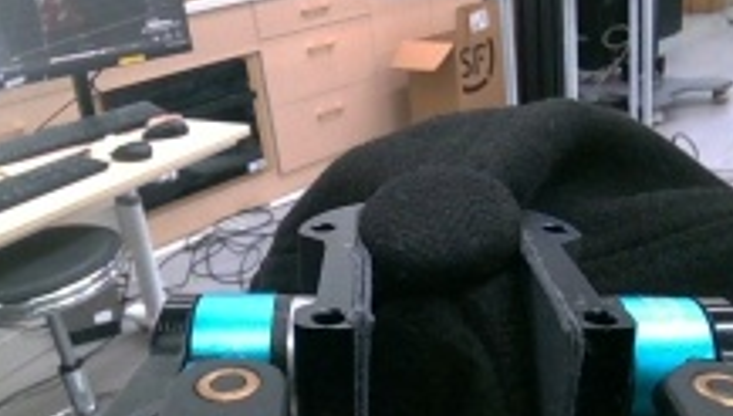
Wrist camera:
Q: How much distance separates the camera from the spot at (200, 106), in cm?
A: Its depth is about 279 centimetres.
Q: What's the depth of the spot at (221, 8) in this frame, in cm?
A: The camera is 277 centimetres from the spot at (221, 8).
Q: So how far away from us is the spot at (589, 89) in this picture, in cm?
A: It's roughly 366 centimetres from the lens.
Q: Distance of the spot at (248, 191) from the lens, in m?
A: The camera is 3.00 metres from the spot at (248, 191).
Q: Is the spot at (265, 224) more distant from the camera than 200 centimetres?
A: Yes.
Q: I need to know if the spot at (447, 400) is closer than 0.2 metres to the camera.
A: Yes.
